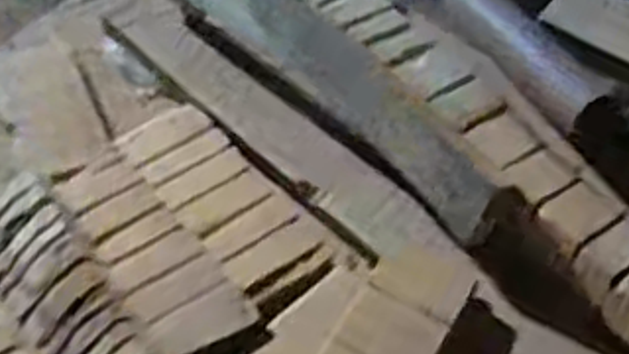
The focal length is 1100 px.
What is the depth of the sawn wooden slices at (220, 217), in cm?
56.1
